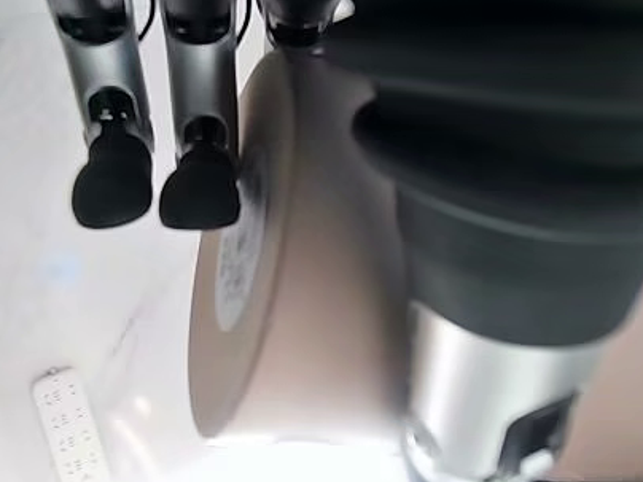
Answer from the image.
What depth would a depth sensor at the camera report for the spot at pixel (x=315, y=0), in meters? Format: JSON
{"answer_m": 0.094}
0.2 m — is the spot at pixel (x=97, y=81) closer than that to the camera? Format: JSON
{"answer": true}
Measure the straight-line distance from the spot at pixel (x=578, y=318) to the spot at pixel (x=315, y=0). (in meters) Format: JSON
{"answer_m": 0.071}
Find the distance between the spot at pixel (x=578, y=318) and the camera. (in meters) Format: JSON
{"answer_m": 0.065}
Tell me: the spot at pixel (x=284, y=363) or the spot at pixel (x=137, y=355), which is nearer the camera? Format: JSON
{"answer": "spot at pixel (x=284, y=363)"}
